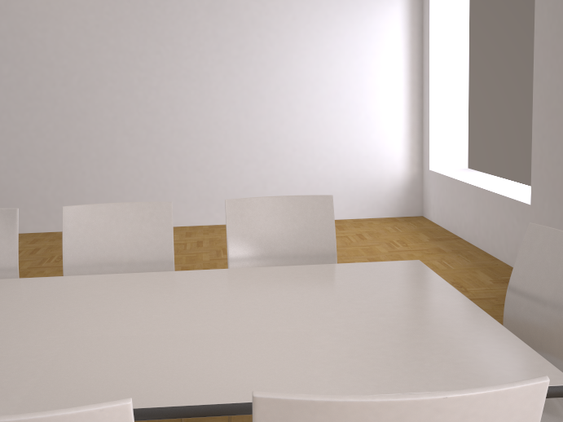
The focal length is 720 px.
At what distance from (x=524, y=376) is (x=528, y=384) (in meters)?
0.57

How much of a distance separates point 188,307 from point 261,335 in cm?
36

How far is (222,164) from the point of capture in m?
7.49

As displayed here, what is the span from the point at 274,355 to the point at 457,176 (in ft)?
17.6

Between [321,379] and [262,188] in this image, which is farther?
[262,188]

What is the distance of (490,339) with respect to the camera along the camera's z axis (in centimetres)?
195

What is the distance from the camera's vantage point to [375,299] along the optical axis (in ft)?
7.63

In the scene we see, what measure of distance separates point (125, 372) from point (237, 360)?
278mm

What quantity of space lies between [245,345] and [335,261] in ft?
4.17

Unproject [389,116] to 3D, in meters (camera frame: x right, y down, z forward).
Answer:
(1.13, -0.98, 7.60)

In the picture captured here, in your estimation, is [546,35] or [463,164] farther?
[463,164]

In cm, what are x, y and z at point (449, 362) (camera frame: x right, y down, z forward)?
(41, 37, 180)

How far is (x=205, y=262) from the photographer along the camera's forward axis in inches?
234

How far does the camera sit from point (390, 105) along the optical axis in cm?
758

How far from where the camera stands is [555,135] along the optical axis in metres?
4.81

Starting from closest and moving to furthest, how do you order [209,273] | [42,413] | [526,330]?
[42,413]
[526,330]
[209,273]

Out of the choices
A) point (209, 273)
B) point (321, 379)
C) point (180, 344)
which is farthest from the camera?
point (209, 273)

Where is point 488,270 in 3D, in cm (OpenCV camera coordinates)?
(154, 44, 549)

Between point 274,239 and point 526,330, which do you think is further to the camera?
point 274,239

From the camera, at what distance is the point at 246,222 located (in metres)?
3.14

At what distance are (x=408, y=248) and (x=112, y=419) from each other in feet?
17.6

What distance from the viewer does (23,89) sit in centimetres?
715

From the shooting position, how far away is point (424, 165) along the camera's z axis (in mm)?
7646
